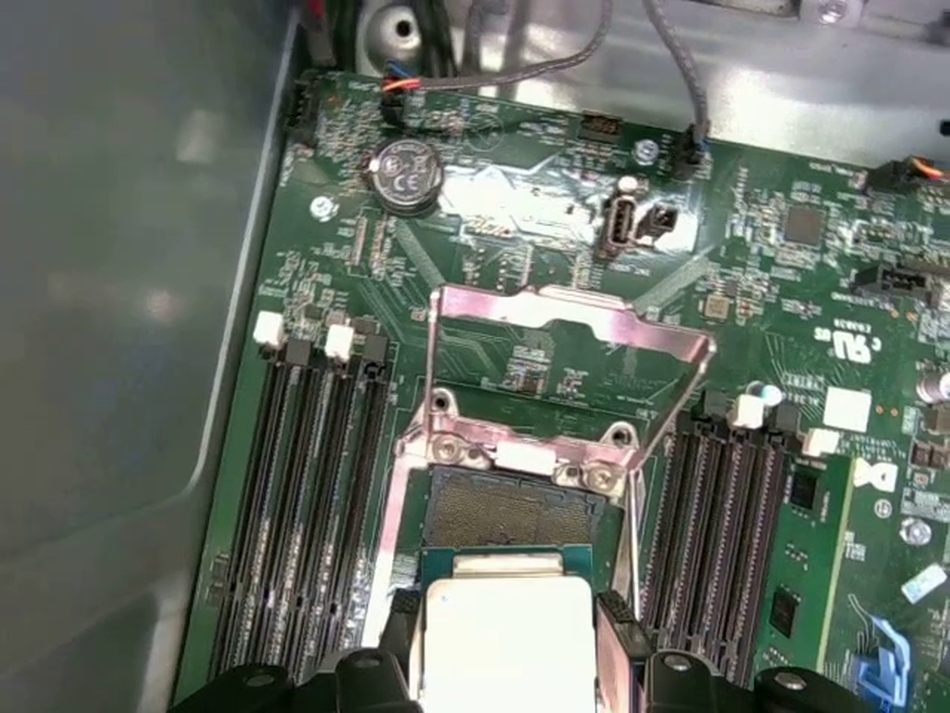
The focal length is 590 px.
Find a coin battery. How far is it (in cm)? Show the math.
Position in the image: (407, 173)
Edge pixels: (390, 142), (424, 209)
Span in the image = sqrt((424 - 390)**2 + (209 - 142)**2) = 75 px
Physical span ~ 2.3 cm
Depth = focal length * physical span / span in the image = 590 * 2.3 / 75 = 18.1 cm
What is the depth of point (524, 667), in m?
0.14
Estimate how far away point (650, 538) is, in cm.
17.4
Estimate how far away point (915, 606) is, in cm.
17.5
